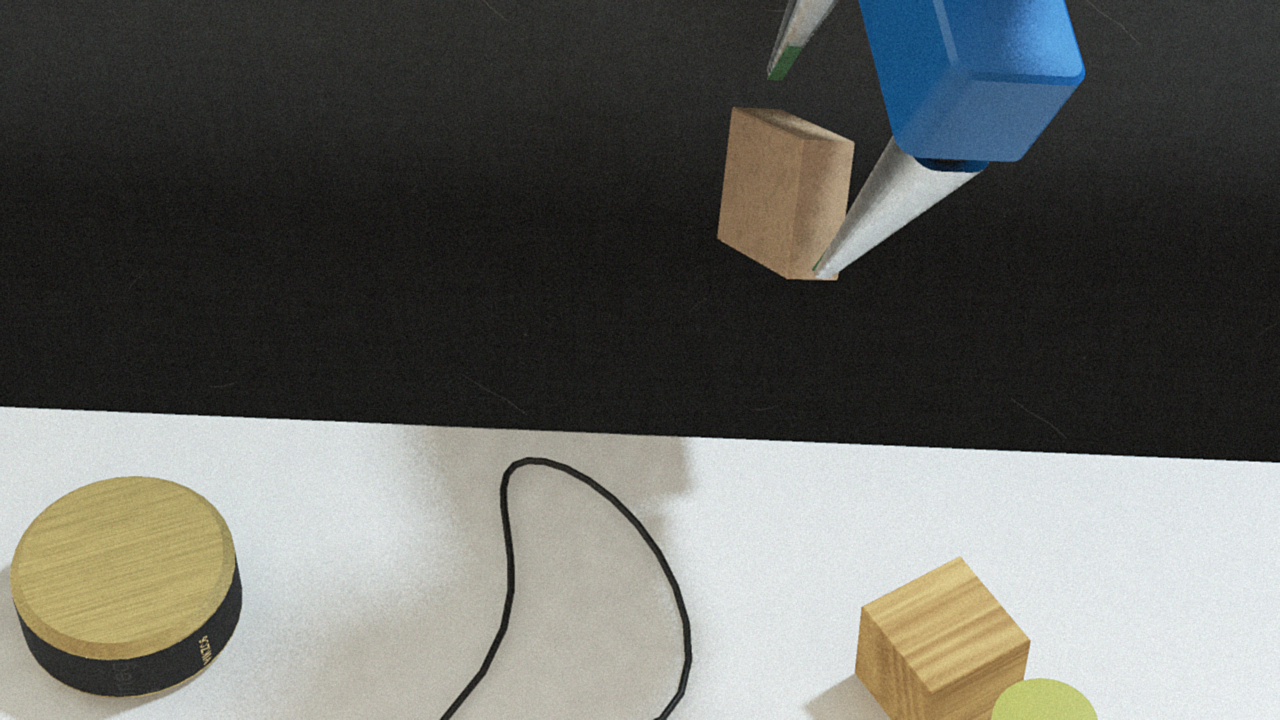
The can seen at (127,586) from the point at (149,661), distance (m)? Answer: 0.031m
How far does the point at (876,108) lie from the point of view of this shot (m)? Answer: 1.160m
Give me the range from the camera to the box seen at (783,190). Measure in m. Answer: 1.064m
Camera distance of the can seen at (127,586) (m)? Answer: 1.060m
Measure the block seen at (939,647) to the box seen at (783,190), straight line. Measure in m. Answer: 0.181m
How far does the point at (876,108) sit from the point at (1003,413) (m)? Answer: 0.208m
